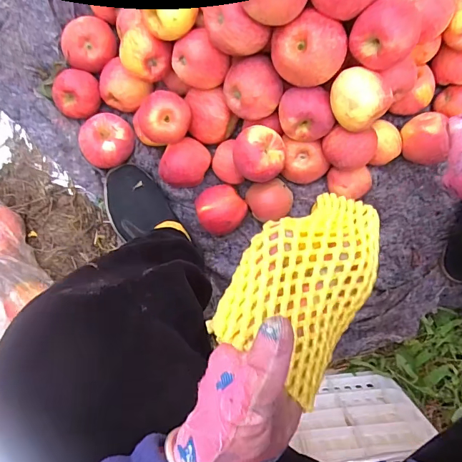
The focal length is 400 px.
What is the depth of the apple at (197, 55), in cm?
56.3
